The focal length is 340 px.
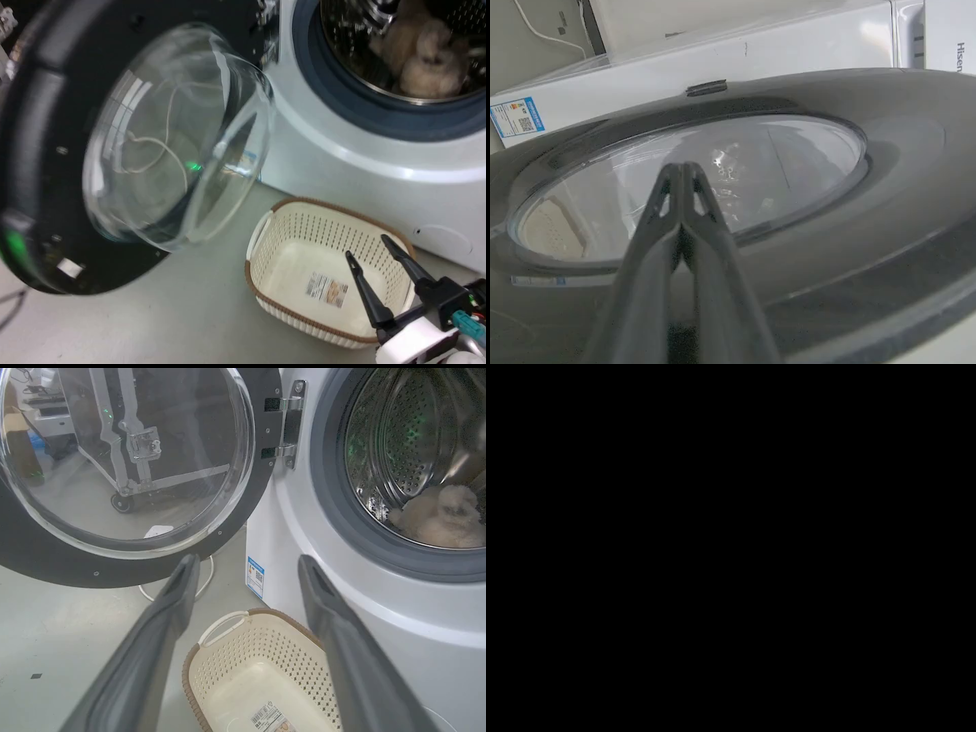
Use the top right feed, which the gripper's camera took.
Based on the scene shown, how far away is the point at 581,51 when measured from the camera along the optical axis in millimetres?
929

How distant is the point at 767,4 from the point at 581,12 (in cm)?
57.1

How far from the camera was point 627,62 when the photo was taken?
0.533 meters

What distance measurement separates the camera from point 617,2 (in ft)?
3.141

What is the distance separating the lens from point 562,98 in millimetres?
562

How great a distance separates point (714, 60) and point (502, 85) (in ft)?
1.604

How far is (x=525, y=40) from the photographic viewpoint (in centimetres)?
71.6

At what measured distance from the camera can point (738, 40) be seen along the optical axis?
1.631 ft

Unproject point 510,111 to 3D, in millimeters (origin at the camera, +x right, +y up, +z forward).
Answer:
(-433, 136, 588)

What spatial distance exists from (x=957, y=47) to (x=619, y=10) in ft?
2.920

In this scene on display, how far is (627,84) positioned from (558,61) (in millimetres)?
442

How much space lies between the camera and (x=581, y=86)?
550mm

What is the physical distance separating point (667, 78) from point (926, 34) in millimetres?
377

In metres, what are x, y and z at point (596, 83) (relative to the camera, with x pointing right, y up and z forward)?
(-0.237, 0.171, 0.545)

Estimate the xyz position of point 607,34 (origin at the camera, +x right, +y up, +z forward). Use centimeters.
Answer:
(-40.4, 47.7, 100.3)

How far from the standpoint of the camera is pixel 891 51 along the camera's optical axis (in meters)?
0.484

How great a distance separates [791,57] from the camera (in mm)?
494
